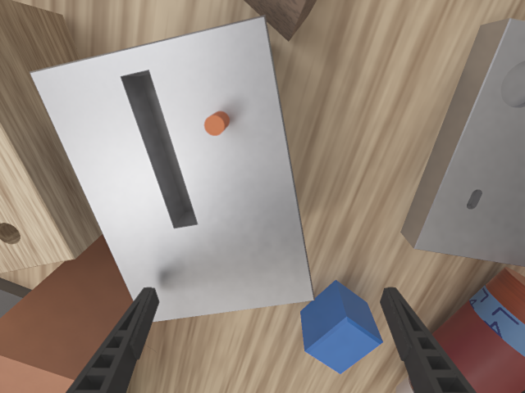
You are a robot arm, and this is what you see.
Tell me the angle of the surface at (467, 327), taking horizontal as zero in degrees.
86
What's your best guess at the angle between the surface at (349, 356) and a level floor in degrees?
0
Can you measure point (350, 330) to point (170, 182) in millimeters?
124
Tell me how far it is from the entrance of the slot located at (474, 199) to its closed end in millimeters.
4
